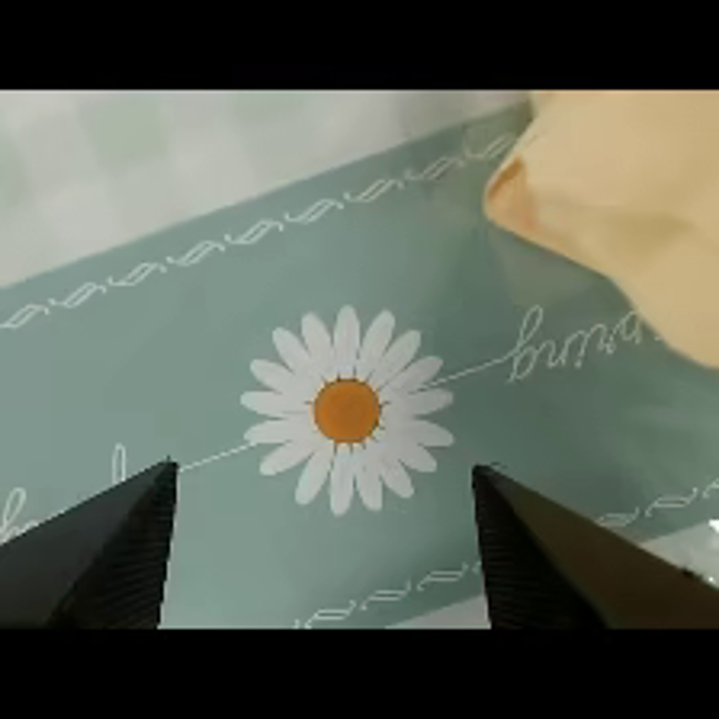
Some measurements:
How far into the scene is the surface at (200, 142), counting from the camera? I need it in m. Roughly 0.416 m
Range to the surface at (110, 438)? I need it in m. Roughly 0.436 m
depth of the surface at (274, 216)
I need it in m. Roughly 0.421 m
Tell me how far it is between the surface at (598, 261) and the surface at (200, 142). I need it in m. Roughly 0.224 m
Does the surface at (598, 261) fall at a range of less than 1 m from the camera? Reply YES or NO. YES
